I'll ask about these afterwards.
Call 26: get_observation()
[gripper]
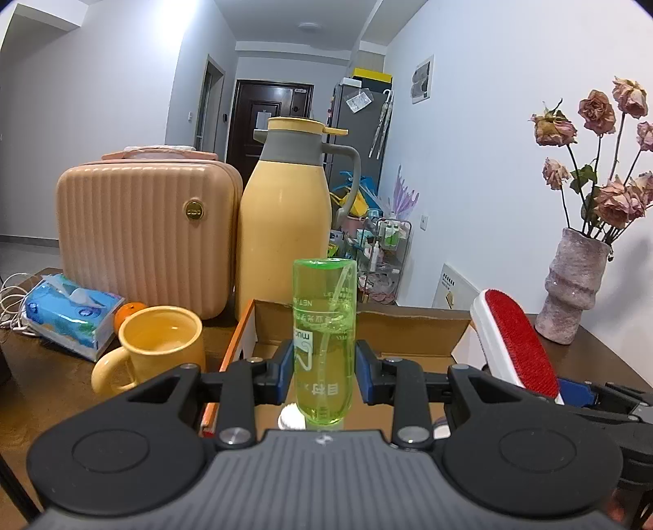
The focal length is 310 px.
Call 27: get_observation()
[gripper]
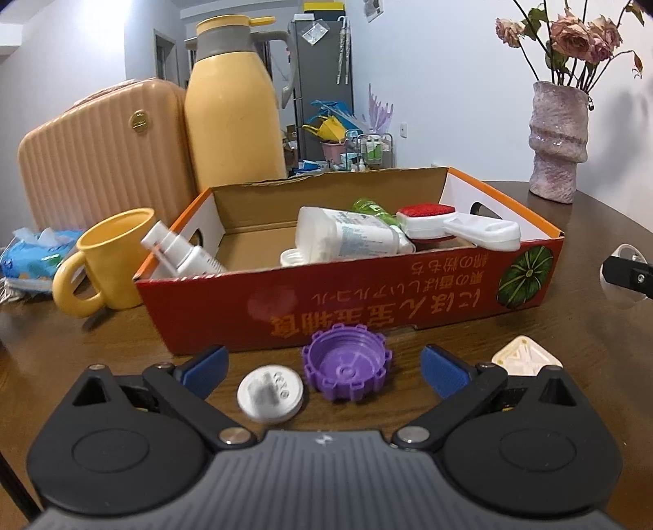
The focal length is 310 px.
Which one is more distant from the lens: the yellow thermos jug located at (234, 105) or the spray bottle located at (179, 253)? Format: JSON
{"estimate": "yellow thermos jug"}

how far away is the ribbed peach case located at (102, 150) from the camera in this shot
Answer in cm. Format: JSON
{"estimate_cm": 31.2}

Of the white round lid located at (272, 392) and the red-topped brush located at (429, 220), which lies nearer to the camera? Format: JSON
{"estimate": "white round lid"}

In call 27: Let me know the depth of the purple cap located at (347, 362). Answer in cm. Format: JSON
{"estimate_cm": 18.5}

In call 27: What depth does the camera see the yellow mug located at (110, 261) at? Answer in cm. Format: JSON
{"estimate_cm": 23.4}

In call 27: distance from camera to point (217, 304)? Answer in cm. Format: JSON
{"estimate_cm": 18.2}

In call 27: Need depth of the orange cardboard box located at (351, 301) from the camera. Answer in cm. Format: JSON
{"estimate_cm": 19.3}

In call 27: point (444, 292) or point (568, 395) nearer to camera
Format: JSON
{"estimate": "point (568, 395)"}

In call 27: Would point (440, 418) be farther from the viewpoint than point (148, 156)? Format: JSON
{"estimate": false}

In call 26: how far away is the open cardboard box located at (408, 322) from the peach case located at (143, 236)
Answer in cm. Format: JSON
{"estimate_cm": 39.0}

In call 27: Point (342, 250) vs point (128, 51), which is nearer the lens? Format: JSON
{"estimate": "point (342, 250)"}

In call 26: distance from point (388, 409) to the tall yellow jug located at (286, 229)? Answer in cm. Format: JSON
{"estimate_cm": 26.1}

